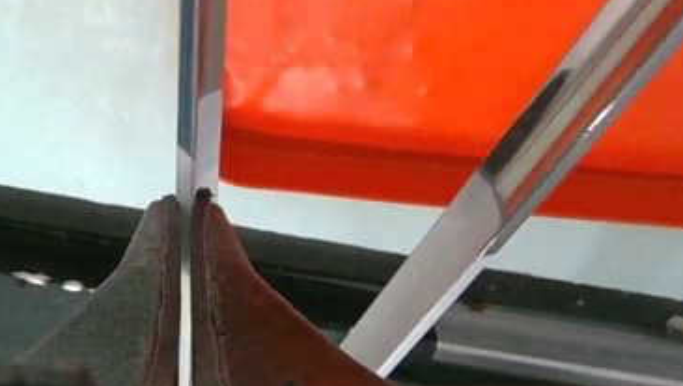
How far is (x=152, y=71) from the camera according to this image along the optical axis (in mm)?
215

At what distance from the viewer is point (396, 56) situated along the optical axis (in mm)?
217

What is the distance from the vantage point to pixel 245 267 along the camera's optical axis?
11.0 cm

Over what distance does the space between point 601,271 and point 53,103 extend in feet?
0.601

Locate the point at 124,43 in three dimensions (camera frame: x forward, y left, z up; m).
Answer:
(0.208, 0.059, 0.040)

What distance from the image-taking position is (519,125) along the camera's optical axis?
228mm

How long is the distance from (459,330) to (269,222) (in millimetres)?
89

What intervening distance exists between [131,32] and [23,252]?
0.104 meters

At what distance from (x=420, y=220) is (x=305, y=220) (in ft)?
0.118

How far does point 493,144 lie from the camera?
0.242 meters

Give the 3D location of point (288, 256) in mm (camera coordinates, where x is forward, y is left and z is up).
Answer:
(272, 19, -21)

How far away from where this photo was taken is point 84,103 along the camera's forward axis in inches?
8.69

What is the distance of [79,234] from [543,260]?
0.506ft

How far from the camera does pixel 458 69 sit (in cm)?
22.2

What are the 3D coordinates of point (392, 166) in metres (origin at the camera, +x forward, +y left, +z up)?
(0.240, -0.013, 0.008)

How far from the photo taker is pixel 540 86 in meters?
0.227

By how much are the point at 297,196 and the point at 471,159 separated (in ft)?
0.172

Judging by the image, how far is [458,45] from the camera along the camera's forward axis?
0.709 feet
